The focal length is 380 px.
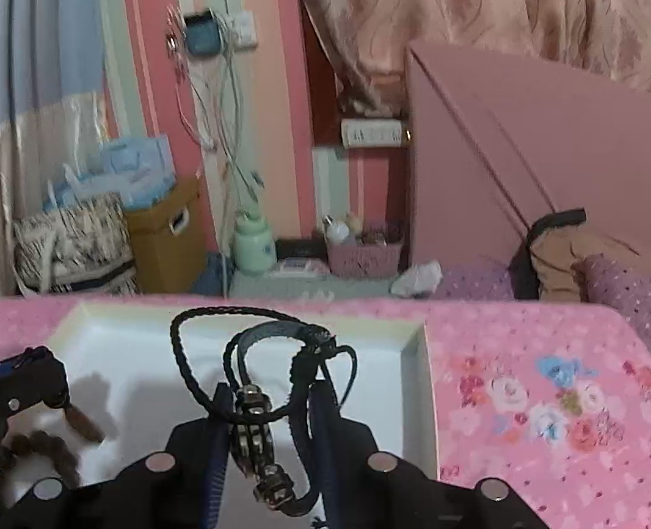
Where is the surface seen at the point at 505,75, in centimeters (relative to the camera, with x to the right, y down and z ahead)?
(43.1, -43.9, 72.6)

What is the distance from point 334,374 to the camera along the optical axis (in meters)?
0.289

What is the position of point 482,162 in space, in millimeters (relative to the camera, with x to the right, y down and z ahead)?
(360, -232, 784)

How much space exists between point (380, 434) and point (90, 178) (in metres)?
0.965

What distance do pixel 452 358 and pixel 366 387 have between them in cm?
7.8

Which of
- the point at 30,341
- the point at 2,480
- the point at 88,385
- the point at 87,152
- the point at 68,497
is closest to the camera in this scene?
the point at 68,497

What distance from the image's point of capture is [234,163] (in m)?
0.927

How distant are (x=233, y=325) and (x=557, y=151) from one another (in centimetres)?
86.2

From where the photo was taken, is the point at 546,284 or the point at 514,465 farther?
the point at 546,284

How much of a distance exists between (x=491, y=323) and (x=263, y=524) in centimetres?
26.3

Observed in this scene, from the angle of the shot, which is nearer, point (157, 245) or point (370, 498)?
point (370, 498)

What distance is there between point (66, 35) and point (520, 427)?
1.127 meters

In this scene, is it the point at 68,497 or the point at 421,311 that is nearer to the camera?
the point at 68,497

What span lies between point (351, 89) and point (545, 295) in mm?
637

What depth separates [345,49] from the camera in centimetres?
74.2

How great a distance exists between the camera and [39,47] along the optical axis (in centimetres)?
54.7

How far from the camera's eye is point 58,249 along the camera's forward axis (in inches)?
22.61

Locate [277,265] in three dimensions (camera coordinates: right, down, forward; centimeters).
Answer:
(-12.7, 0.2, 100.0)

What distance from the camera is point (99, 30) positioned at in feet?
2.365

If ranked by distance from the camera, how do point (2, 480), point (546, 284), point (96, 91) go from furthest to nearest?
point (96, 91)
point (546, 284)
point (2, 480)

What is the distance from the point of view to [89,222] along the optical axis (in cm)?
58.6

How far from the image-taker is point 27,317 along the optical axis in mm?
342

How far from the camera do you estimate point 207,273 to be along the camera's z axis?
1.011 meters
